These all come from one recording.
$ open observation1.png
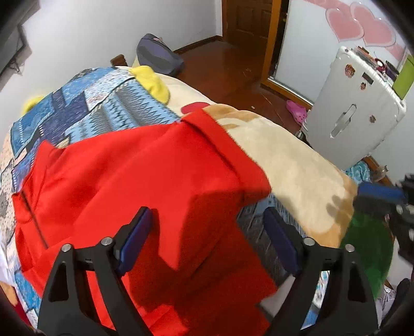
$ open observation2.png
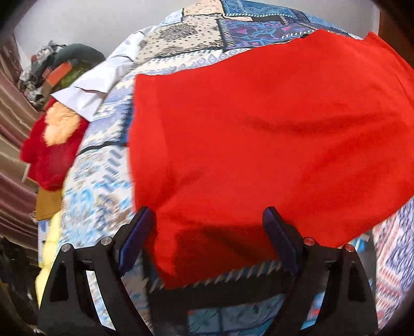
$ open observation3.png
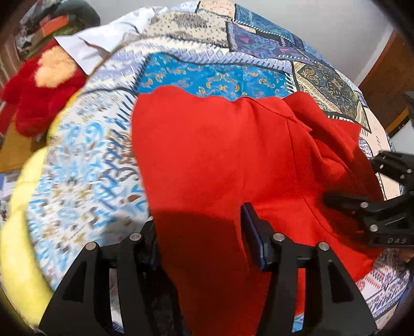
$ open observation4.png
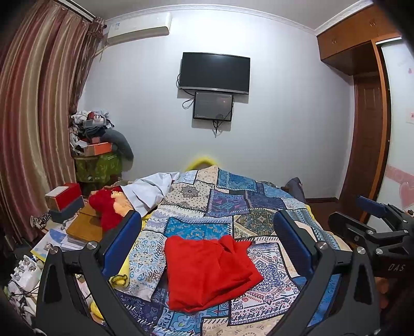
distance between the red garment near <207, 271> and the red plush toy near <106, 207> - 49.2 centimeters.
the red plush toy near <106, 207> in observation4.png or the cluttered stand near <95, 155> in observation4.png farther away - The cluttered stand.
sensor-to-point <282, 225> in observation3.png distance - 11.4 centimeters.
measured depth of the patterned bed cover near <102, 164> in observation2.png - 13.4 centimeters.
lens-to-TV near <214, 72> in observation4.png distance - 147.4 centimeters.
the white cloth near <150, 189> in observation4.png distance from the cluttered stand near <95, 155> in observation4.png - 92.0 centimeters.
